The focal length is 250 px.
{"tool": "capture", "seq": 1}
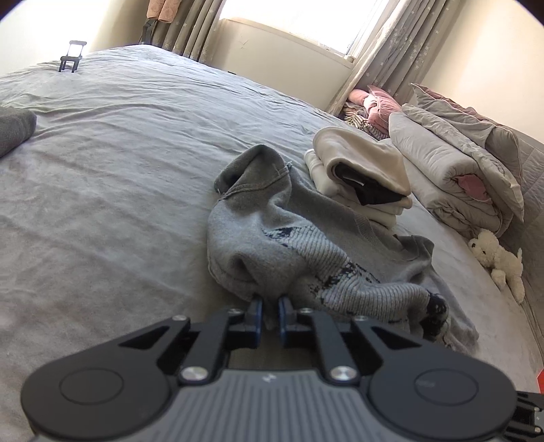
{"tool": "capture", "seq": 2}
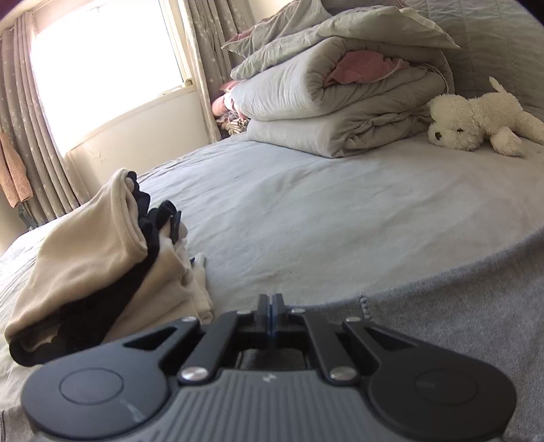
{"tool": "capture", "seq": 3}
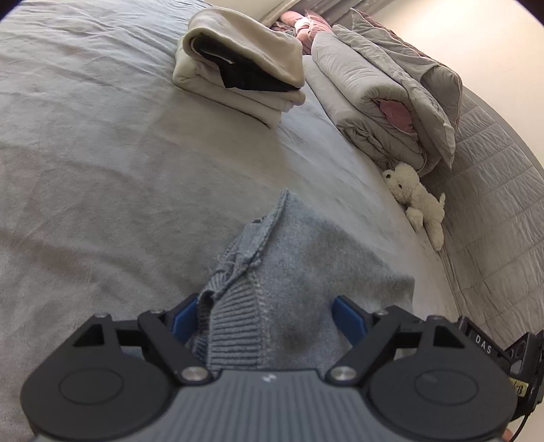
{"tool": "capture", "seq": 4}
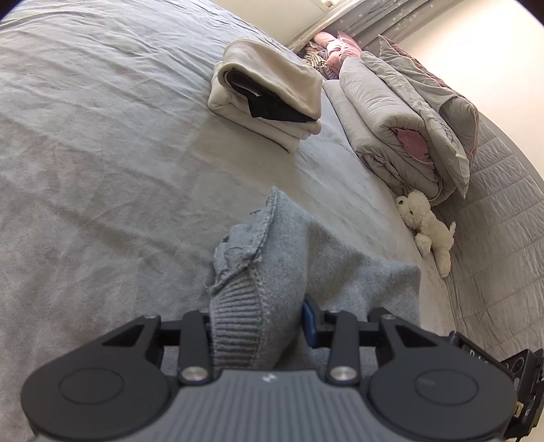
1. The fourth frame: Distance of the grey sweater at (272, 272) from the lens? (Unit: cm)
12.9 cm, roughly.
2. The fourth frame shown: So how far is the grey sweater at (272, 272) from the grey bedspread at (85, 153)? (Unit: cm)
About 19.0 cm apart.
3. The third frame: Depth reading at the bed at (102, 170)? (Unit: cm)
Roughly 13.9 cm from the viewpoint.
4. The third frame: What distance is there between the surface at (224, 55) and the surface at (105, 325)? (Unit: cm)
I'd say 29.7 cm.
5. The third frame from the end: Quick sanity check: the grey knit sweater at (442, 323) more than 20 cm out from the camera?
No.
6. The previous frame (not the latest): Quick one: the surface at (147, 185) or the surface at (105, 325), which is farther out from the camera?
It's the surface at (147, 185).
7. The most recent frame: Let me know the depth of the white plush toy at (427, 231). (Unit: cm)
That's 69.1 cm.
